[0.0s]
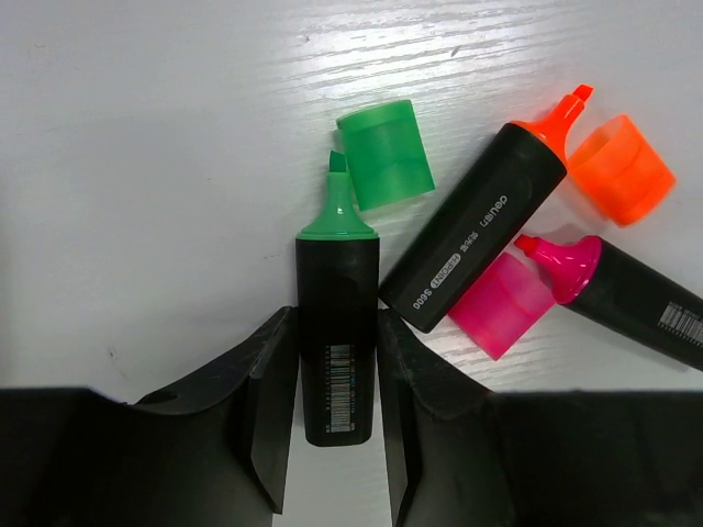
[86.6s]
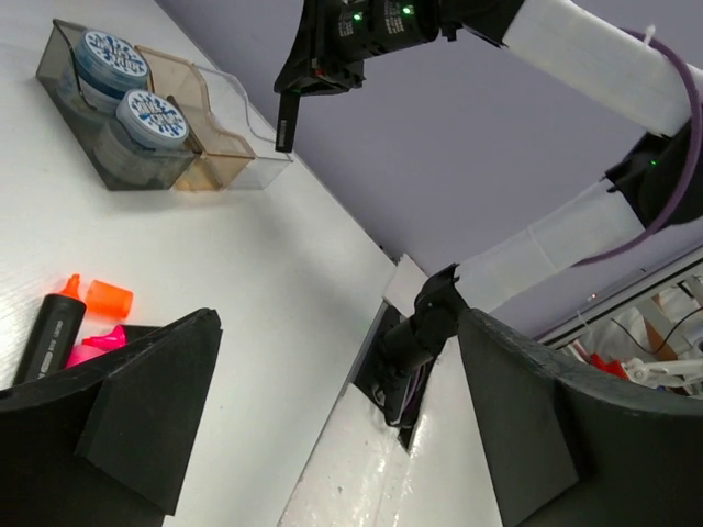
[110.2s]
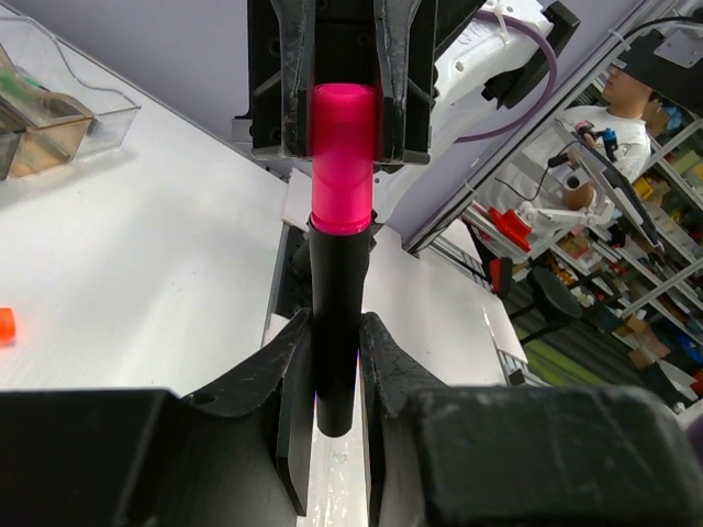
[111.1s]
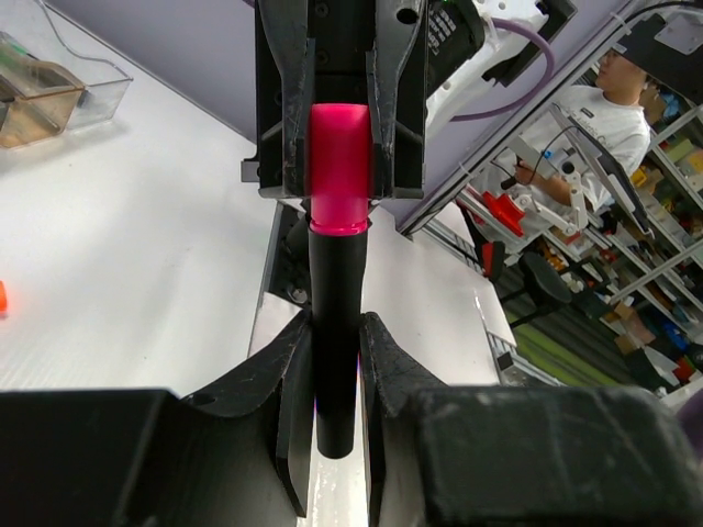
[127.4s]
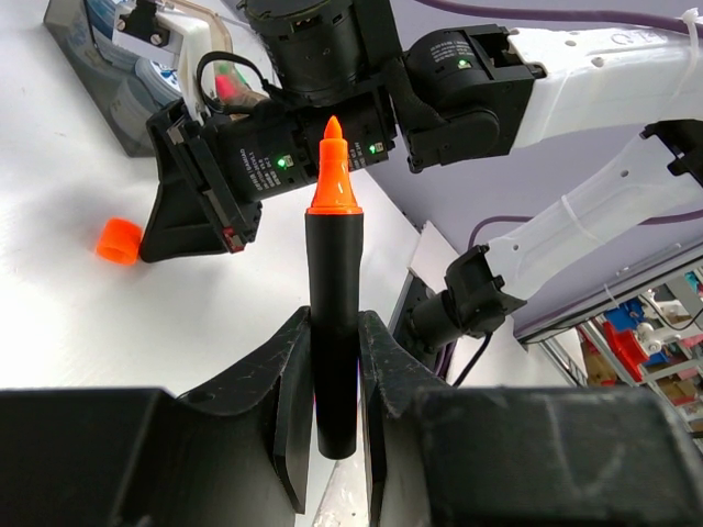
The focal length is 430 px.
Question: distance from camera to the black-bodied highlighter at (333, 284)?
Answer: 11.9 cm.

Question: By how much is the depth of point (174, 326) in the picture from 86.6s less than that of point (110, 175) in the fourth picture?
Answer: 36.2 cm.

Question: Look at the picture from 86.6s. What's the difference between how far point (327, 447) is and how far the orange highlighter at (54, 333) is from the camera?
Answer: 13.0 cm.

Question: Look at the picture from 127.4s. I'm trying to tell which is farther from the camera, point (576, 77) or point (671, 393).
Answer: Point (671, 393).

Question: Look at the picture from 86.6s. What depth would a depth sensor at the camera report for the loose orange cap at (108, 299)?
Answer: 33.2 cm.

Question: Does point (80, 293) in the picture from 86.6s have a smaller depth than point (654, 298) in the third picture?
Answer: Yep.

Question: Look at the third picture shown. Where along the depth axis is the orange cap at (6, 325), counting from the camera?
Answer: 31.8 cm.

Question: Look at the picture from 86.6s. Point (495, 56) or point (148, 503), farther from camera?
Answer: Point (495, 56).

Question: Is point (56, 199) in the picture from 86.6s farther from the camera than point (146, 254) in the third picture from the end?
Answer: Nope.

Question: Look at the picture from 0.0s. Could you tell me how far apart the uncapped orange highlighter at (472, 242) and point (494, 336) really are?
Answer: 3.4 cm.

